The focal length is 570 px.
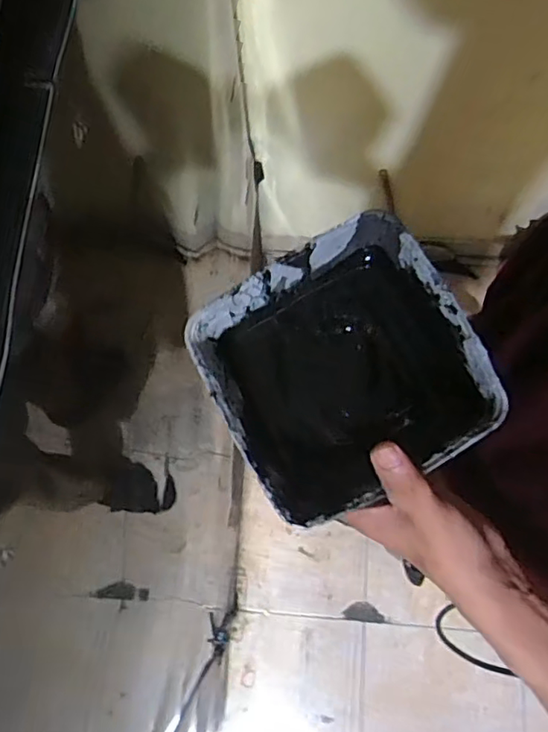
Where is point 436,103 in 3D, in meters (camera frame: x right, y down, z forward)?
(0.314, -0.506, 1.109)

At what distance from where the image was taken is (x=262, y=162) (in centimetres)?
130.8

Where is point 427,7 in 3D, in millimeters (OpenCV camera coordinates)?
(240, -559, 894)

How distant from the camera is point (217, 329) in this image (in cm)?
40.2

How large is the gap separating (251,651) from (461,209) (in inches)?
48.79

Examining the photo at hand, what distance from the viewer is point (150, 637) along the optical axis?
4.653 ft

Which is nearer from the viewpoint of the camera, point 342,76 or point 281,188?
point 342,76

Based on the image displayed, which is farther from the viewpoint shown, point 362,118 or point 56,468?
point 56,468

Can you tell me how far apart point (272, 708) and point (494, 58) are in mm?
1512

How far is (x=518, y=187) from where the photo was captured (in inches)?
52.69

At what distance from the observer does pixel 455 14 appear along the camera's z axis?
2.963ft

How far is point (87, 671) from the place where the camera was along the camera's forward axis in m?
1.29

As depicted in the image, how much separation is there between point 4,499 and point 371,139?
1.17 metres

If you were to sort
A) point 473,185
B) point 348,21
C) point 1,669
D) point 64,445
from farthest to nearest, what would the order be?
point 64,445
point 473,185
point 1,669
point 348,21

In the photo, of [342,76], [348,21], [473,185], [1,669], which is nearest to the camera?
[348,21]

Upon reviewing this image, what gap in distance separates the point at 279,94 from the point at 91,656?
1.27 m

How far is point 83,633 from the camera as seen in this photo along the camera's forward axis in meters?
1.31

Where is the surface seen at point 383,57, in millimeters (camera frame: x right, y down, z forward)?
(192, -538, 1003)

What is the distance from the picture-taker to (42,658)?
124.0 centimetres

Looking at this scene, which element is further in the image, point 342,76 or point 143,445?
point 143,445

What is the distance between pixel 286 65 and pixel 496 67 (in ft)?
1.21

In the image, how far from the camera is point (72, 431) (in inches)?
59.82

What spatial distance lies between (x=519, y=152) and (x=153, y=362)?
1.05 meters
